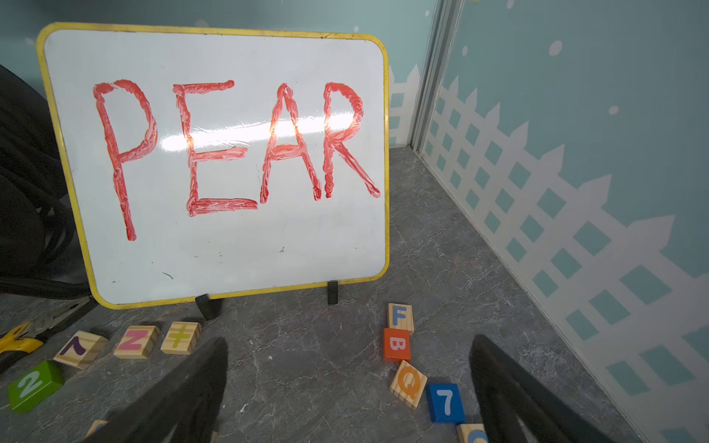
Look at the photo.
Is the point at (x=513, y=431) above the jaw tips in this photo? no
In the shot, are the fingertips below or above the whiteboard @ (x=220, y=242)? below
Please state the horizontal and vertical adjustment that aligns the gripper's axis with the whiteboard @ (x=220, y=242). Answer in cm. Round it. left by 16 and down by 8
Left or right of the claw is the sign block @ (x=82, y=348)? left
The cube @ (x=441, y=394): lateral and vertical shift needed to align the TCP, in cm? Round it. right by 10 and down by 18
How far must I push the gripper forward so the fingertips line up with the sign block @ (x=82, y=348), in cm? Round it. 12
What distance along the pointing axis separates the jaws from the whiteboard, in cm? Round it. 19
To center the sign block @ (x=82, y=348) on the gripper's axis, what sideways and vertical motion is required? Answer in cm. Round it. left by 29 and down by 16
